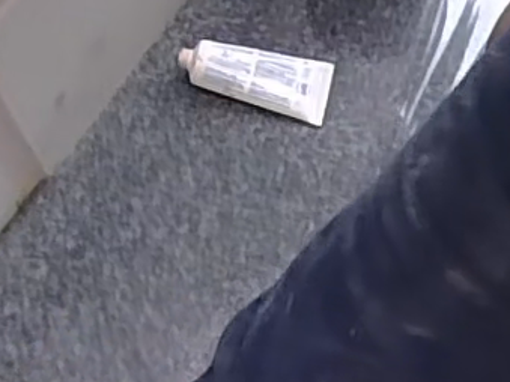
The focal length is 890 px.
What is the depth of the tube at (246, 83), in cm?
59.1
